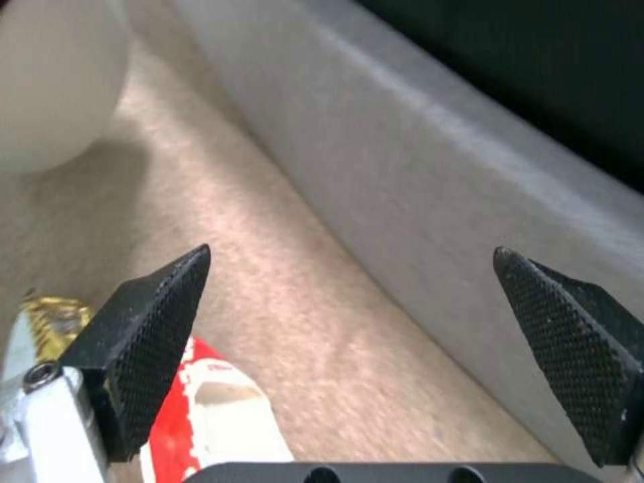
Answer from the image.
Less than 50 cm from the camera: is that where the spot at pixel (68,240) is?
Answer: Yes
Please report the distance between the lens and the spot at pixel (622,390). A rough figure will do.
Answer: 7 cm
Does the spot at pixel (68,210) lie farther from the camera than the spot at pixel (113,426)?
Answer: Yes
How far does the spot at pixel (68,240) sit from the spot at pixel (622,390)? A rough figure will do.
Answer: 44 cm
